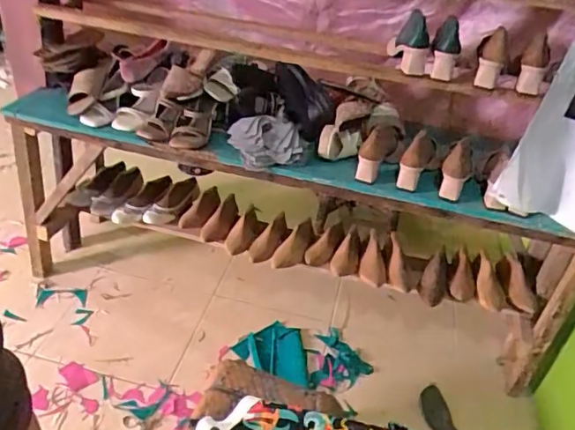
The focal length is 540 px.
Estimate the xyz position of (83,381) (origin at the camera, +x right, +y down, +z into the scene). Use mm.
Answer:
(-547, 446, 1443)

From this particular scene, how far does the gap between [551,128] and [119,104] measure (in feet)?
3.429

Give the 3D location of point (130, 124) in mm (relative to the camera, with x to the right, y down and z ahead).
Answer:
(-396, -228, 1360)

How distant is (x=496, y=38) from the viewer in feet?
3.940

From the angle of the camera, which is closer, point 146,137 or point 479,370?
point 146,137

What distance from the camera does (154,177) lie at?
5.697 ft

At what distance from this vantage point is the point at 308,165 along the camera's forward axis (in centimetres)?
130.5

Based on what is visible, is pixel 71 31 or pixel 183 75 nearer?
pixel 183 75

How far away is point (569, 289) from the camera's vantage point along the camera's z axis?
1.331 metres

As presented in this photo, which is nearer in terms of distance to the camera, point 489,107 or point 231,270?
point 489,107

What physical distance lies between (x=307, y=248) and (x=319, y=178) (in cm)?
39.7

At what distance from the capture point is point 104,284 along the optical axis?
5.651ft

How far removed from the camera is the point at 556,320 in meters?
1.388

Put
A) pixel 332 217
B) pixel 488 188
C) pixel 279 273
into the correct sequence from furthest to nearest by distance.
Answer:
1. pixel 332 217
2. pixel 279 273
3. pixel 488 188

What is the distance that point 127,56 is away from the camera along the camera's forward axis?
1.430 m

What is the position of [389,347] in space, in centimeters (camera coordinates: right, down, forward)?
(31.2, 40.7, 164.9)

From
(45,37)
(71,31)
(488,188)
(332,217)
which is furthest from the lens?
(332,217)

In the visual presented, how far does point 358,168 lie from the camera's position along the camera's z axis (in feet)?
4.286

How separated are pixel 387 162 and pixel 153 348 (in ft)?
2.836

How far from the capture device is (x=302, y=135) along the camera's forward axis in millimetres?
1397

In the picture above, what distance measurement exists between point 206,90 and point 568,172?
0.901m

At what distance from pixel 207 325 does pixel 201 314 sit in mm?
54

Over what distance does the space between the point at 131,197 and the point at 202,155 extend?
0.413m
